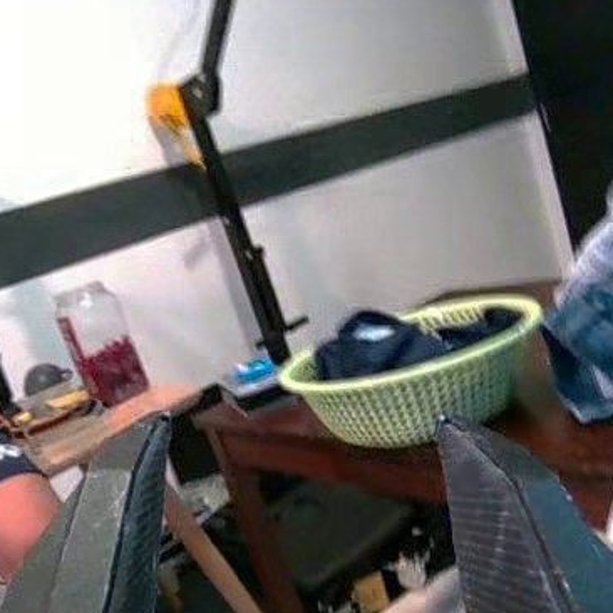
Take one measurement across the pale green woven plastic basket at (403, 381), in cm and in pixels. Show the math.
True size ≈ 20.6 cm
Edges: (317, 413), (528, 337)
Apparent size = sqrt((528 - 317)^2 + (413 - 337)^2) = 224 px
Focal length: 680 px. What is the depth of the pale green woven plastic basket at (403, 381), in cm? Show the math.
Distance = focal length * true size / apparent size = 680 * 20.6 / 224 = 62.5 cm
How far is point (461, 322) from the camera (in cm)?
76.5
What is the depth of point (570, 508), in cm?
8.1
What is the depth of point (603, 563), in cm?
7.5
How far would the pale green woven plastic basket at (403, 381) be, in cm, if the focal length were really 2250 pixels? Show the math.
Distance = focal length * true size / apparent size = 2250 * 20.6 / 224 = 206.9 cm
